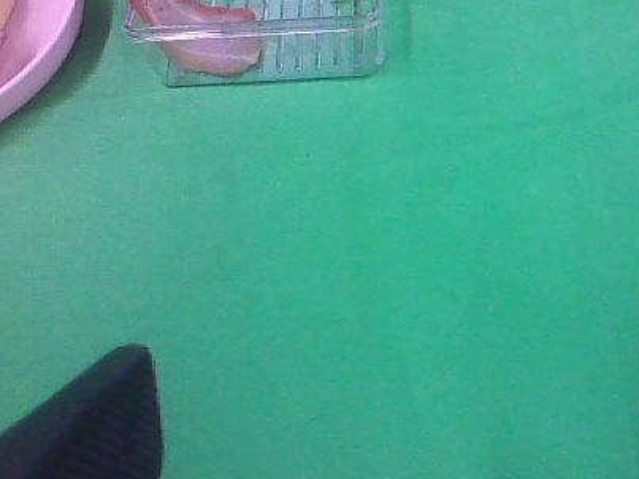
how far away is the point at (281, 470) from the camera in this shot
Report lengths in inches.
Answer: 13.0 in, roughly.
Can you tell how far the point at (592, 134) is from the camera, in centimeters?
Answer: About 39.2 cm from the camera.
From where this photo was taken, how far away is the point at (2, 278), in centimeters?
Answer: 39.3 cm.
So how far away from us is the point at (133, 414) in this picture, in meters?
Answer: 0.113 m or so.
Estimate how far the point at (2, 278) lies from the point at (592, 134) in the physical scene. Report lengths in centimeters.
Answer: That's roughly 29.5 cm.
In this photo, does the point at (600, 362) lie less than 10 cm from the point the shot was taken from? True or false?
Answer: false
